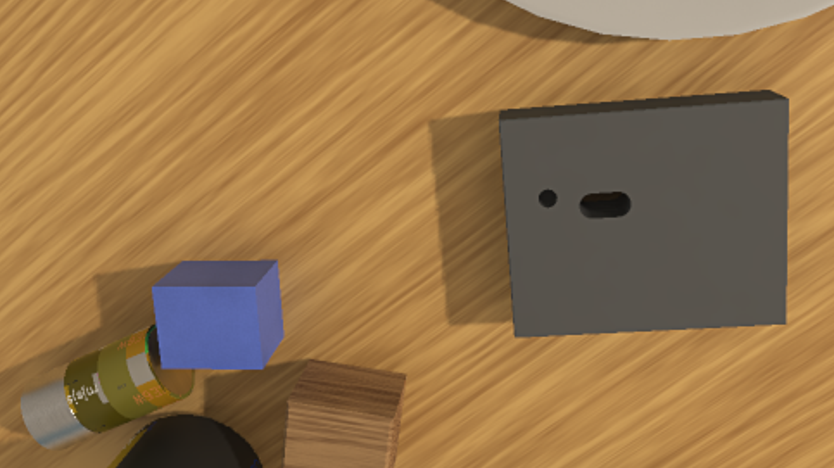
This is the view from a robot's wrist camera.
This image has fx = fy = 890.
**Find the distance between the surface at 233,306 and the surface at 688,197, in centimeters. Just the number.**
17

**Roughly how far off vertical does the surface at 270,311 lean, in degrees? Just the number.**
0

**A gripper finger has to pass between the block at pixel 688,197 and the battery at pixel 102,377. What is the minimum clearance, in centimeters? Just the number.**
14

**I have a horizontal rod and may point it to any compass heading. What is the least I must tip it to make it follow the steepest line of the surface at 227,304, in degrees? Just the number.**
0

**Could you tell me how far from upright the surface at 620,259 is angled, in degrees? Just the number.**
90

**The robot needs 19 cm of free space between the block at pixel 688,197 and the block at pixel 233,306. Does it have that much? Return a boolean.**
false

